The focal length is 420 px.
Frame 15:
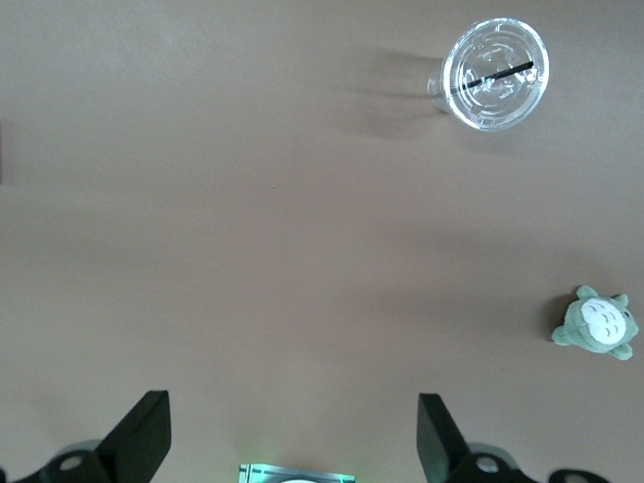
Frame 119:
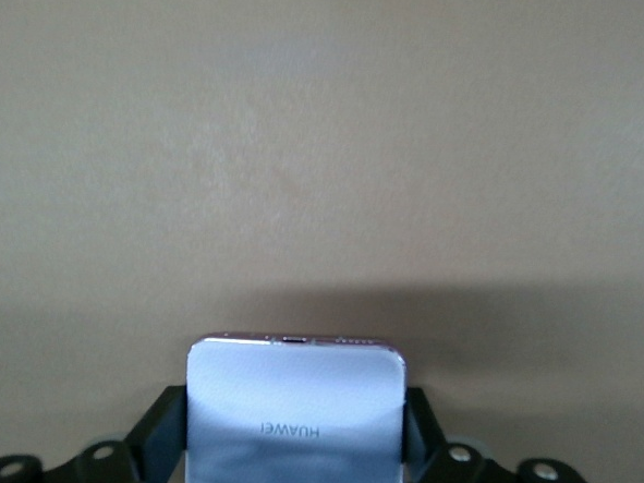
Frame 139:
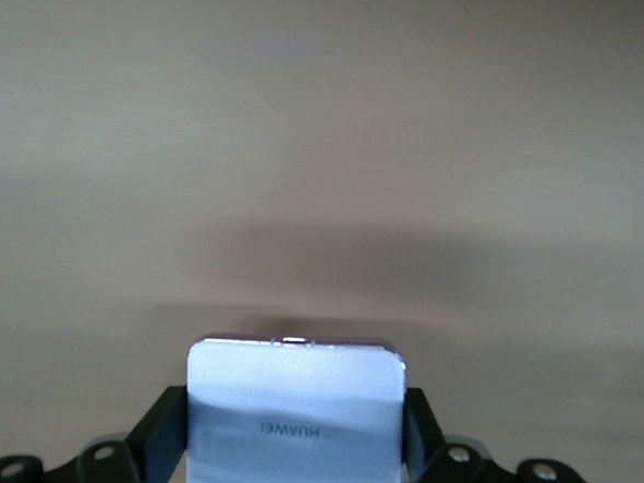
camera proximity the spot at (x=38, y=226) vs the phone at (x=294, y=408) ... the phone at (x=294, y=408)
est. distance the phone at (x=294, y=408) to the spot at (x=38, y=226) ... 14 centimeters
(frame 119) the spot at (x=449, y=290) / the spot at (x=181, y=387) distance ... 10 centimeters
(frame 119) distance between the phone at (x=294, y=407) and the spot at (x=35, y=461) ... 7 centimeters
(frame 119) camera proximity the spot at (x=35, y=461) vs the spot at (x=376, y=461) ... the spot at (x=35, y=461)
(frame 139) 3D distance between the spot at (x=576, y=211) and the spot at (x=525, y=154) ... 4 centimeters
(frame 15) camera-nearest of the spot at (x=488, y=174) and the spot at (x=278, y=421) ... the spot at (x=488, y=174)
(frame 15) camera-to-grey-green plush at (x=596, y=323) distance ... 55 centimeters
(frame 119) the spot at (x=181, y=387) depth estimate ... 15 centimeters
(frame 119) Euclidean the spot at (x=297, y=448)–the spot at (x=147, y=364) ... 7 centimeters
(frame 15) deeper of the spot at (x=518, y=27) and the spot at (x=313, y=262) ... the spot at (x=313, y=262)
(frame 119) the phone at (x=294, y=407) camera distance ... 14 centimeters
